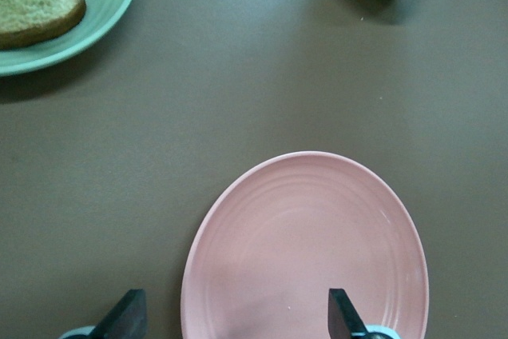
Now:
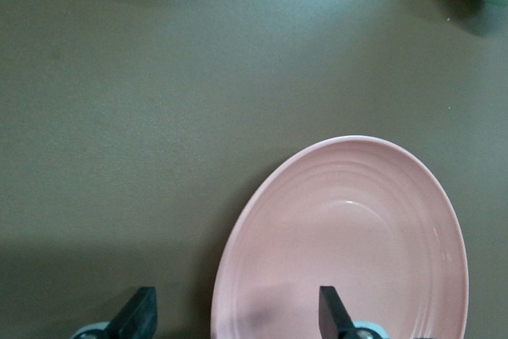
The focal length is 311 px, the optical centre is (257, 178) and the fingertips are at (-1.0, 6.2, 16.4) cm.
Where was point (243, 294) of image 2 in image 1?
[217, 313]
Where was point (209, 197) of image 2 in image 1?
[169, 237]
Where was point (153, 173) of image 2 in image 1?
[116, 230]
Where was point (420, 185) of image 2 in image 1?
[363, 180]
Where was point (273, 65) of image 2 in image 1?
[210, 107]
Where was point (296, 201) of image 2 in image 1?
[247, 221]
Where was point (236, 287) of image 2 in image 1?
[208, 309]
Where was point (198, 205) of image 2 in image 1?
[161, 246]
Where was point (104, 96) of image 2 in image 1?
[61, 179]
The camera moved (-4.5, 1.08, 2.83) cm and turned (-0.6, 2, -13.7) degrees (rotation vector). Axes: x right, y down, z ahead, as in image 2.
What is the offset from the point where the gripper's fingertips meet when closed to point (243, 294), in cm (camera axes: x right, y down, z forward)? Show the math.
Match in image 1: (217, 313)
Lens distortion: small
Without the rotation = (217, 313) rotated by (0.6, -2, 13.7) degrees = (176, 295)
Shift in x = 176 - 243 = -67 px
Pixels from centre = 176 - 257 = -81 px
Depth = (focal length * move right - pixels from centre * move ahead) / shift = (311 * (-4.5) - (-81) * 2.83) / (-67) = (-1399.5 - (-229.23)) / (-67) = -1170.27 / (-67) = 17.5 cm
Right of the camera = (x - centre x) * depth / focal length = (243 - 257) * 17.5 / 311 = -0.8 cm
Down from the camera = (y - centre y) * depth / focal length = (294 - 178) * 17.5 / 311 = 6.5 cm
From the fingertips = (right, down, depth) - fingertips = (-0.8, 6.5, 17.5) - (-1.0, 6.2, 16.4) = (0.2, 0.3, 1.1) cm
Would the fingertips close on that exact spot? maybe
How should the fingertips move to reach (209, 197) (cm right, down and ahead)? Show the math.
Match in image 1: (169, 237)
Lens distortion: small
Without the rotation = (169, 237) rotated by (0.6, -2, 13.7) degrees = (146, 210)
Shift in x = 146 - 209 = -63 px
Pixels from centre = 146 - 257 = -111 px
Depth = (focal length * move right - pixels from centre * move ahead) / shift = (311 * (-4.5) - (-111) * 2.83) / (-63) = (-1399.5 - (-314.13)) / (-63) = -1085.37 / (-63) = 17.2 cm
Right of the camera = (x - centre x) * depth / focal length = (209 - 257) * 17.2 / 311 = -2.7 cm
Down from the camera = (y - centre y) * depth / focal length = (197 - 178) * 17.2 / 311 = 1.1 cm
From the fingertips = (right, down, depth) - fingertips = (-2.7, 1.1, 17.2) - (-1.0, 6.2, 16.4) = (-1.7, -5.1, 0.8) cm
Would the fingertips close on that exact spot? no
